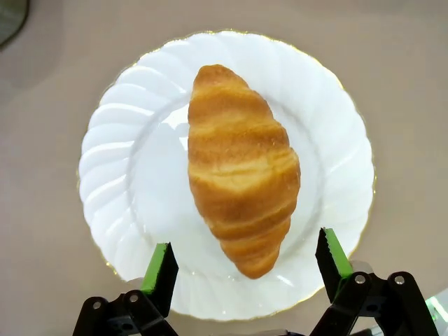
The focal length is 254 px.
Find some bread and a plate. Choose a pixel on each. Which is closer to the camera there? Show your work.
Bread: pixel (241, 168), depth ≈ 13.8 cm
Plate: pixel (112, 175), depth ≈ 17.9 cm
Depths: 13.8 < 17.9
Answer: bread
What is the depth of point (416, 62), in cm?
16.3
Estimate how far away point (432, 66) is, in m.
0.16
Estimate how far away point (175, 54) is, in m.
0.16
